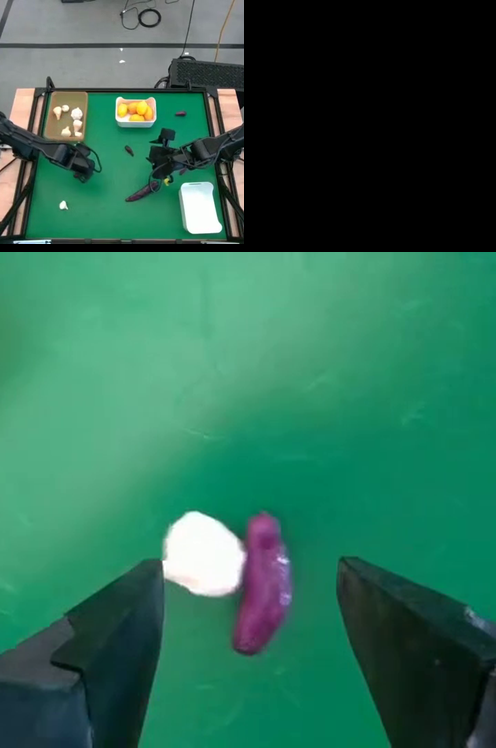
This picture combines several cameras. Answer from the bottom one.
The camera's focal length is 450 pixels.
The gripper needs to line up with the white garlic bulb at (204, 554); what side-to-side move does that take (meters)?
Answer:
Left by 0.011 meters
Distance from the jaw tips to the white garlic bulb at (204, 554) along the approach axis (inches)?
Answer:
Approximately 2.1 inches
